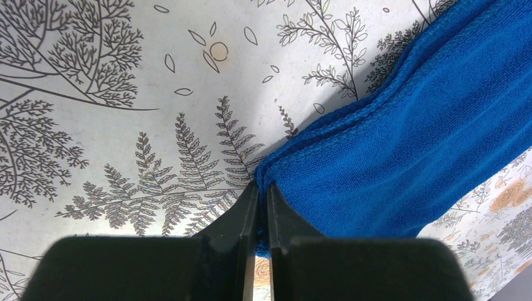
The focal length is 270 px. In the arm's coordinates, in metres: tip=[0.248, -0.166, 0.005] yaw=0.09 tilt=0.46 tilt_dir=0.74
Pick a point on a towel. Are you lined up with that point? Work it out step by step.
Towel: at (408, 145)
Where the gripper would land: (260, 184)
Error right in the image ≈ 0.092 m
Error up in the image ≈ 0.012 m
Image right, in the arm's axes = (cos(yaw), sin(yaw)) = (cos(0.09), sin(0.09)) = (0.996, 0.090)
Image up, in the arm's axes = (-sin(yaw), cos(yaw)) = (-0.090, 0.996)
Move = error right × image right + error up × image up = 0.092 × (0.996, 0.090) + 0.012 × (-0.090, 0.996) = (0.091, 0.020) m
Goal = tip + move = (0.248, -0.166) + (0.091, 0.020) = (0.339, -0.146) m
Distance to move = √(0.091² + 0.020²) = 0.093 m
Lined up (within 0.02 m)? 0.093 ≥ 0.02, so no
